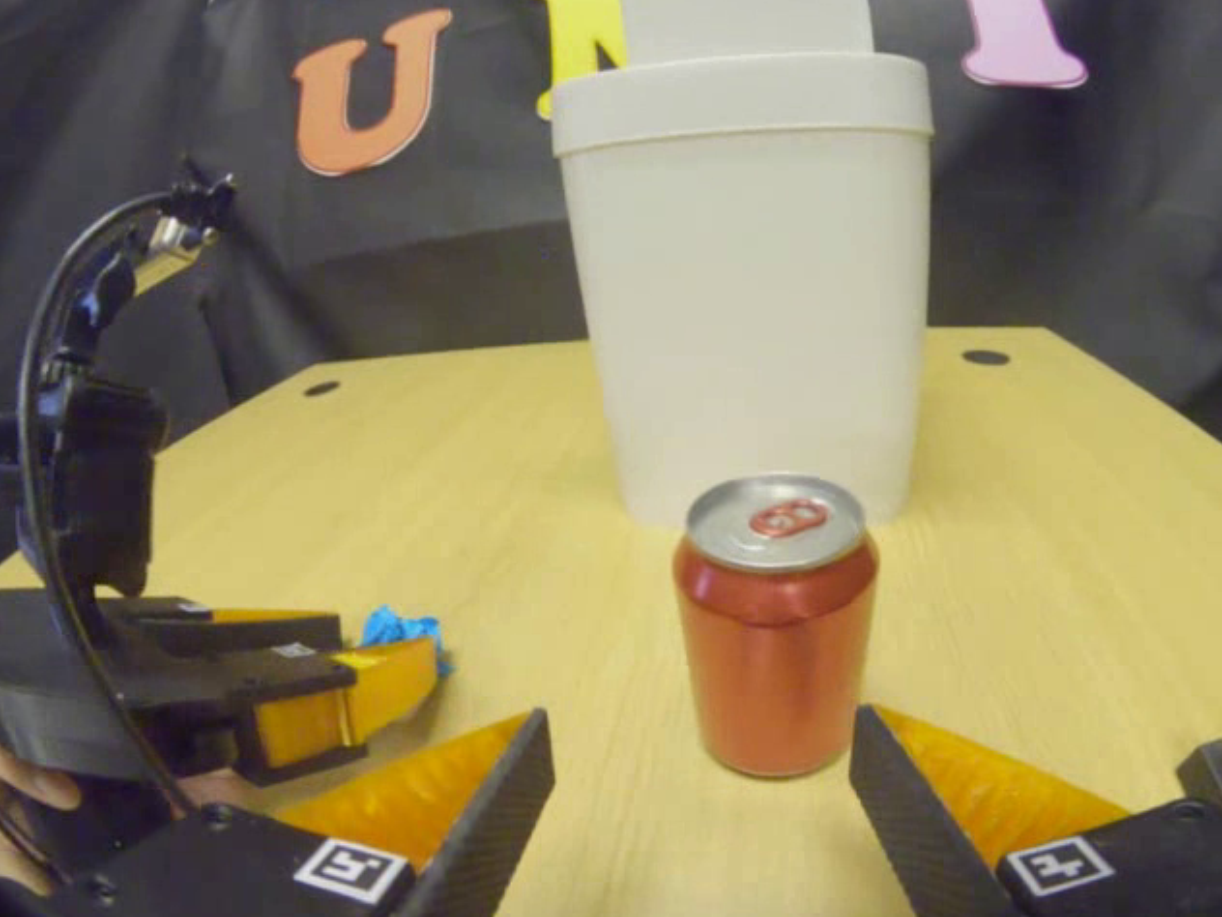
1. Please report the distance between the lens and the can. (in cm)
~18.1 cm
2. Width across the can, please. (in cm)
~5.9 cm
